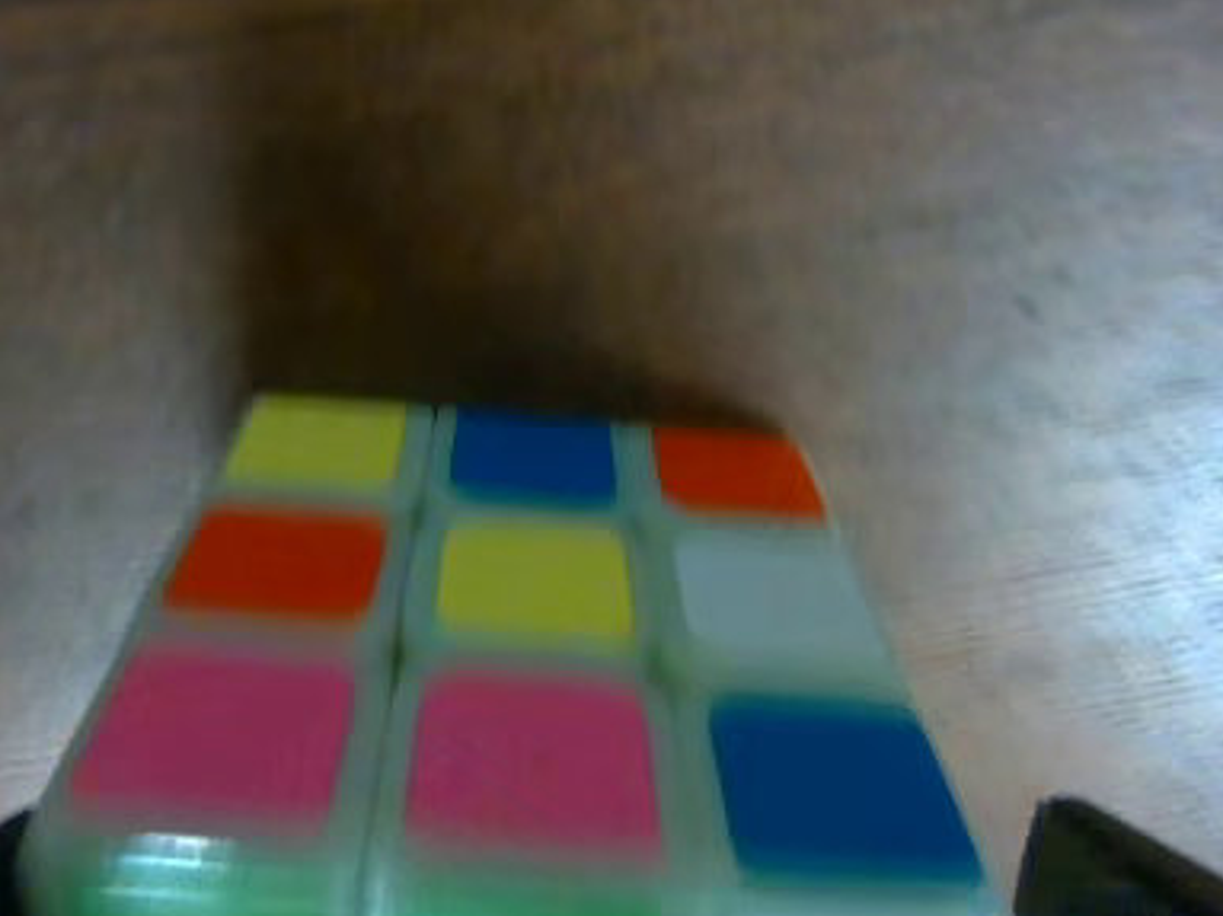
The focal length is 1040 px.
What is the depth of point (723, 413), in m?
0.105
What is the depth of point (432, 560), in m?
0.080
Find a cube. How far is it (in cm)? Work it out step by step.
Location: (847, 895)
Opposite edges: (706, 877), (987, 889)
Span in pixels = √((987 - 706)² + (889 - 877)²) = 281 px
True span ≈ 1.6 cm
Depth = focal length · true span / span in pixels = 1040 · 1.6 / 281 = 5.9 cm
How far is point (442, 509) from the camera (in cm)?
8.7
